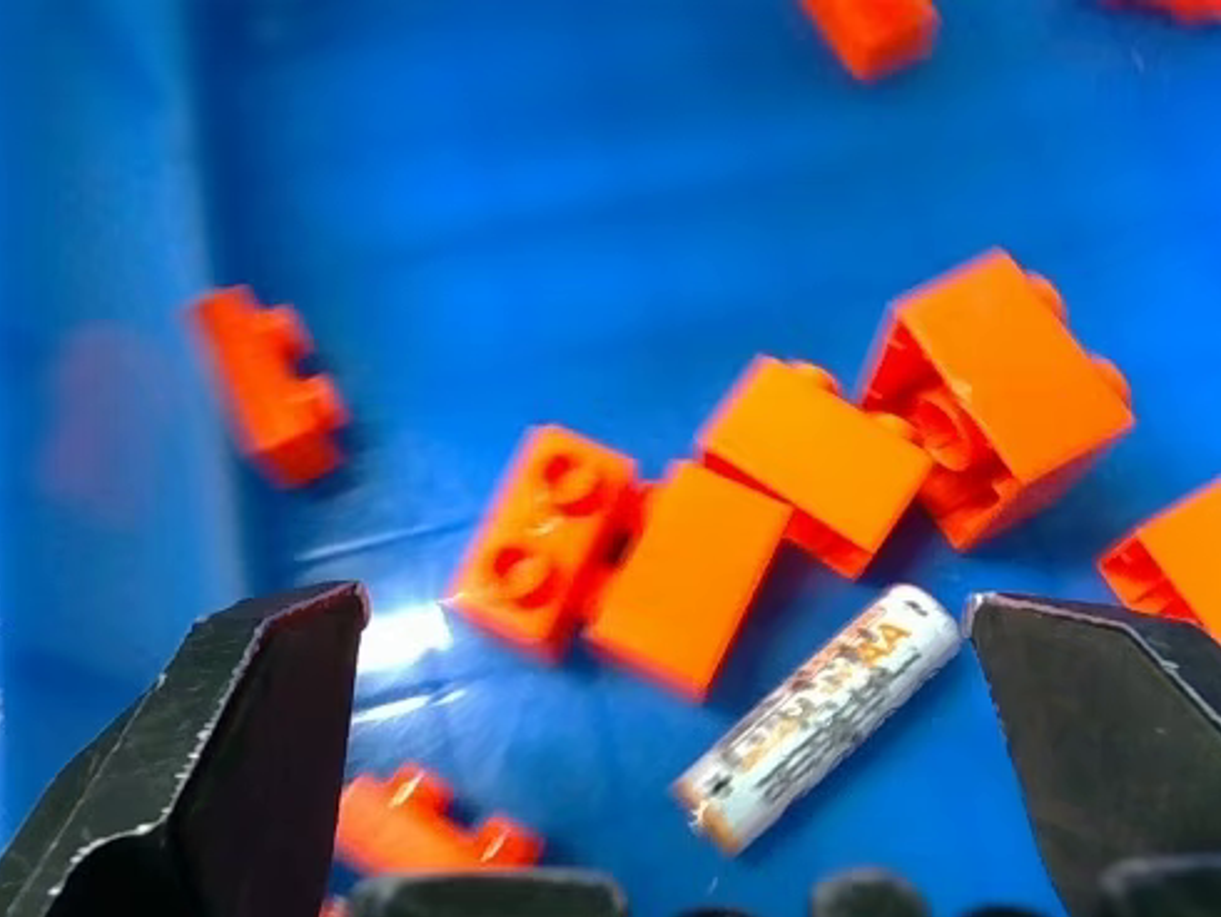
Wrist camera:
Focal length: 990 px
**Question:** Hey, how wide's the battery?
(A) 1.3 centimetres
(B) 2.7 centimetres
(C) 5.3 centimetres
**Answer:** (A) 1.3 centimetres

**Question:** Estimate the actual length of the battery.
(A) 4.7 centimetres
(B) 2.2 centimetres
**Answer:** (A) 4.7 centimetres

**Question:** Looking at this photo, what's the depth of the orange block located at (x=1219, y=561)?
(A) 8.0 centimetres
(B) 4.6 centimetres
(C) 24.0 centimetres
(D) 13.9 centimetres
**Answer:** (D) 13.9 centimetres

